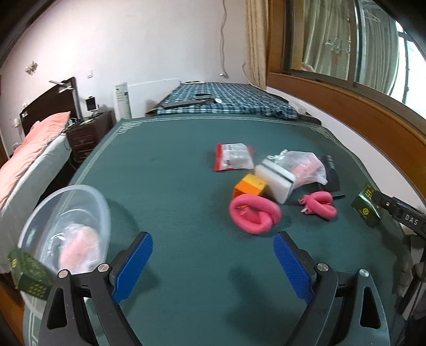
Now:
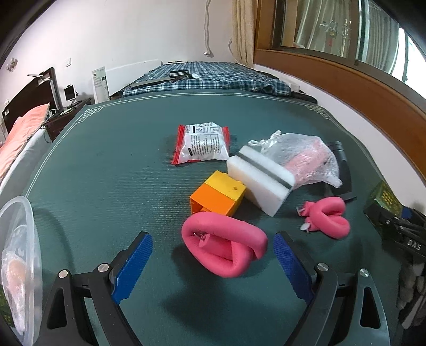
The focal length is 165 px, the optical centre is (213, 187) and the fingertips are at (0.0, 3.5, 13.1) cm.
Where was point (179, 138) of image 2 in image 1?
[217, 153]
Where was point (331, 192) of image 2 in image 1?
[323, 190]
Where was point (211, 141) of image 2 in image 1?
[242, 156]
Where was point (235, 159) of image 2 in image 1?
[259, 166]
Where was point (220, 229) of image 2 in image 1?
[255, 202]
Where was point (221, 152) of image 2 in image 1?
[249, 164]
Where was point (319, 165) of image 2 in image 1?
[312, 171]
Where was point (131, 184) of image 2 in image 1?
[187, 182]
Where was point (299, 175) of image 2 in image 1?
[299, 177]
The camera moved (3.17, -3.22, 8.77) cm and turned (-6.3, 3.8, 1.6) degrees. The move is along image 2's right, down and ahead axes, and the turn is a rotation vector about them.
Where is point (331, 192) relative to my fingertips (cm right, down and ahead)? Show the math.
In image 1: (323, 190)
Lens distortion: too large to triangulate
Depth by eye ≈ 16.0 cm
Right of the camera ≈ 14.1 cm
Down from the camera ≈ 0.6 cm
Offset = (right, down, depth) - fingertips = (14.1, 0.6, 16.0) - (0.0, 3.5, 13.1) = (14.1, -2.9, 2.9) cm
Between the fingers? no
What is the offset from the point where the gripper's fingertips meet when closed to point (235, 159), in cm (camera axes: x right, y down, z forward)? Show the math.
In image 1: (259, 166)
Lens distortion: too large to triangulate
Depth by eye ≈ 13.8 cm
Right of the camera = (x - centre x) * depth / focal length = (235 - 213) * 13.8 / 165 = 1.8 cm
Down from the camera = (y - centre y) * depth / focal length = (159 - 187) * 13.8 / 165 = -2.3 cm
Offset = (right, down, depth) - fingertips = (1.8, -2.3, 13.8) - (0.0, 3.5, 13.1) = (1.8, -5.8, 0.7) cm
Between the fingers? no
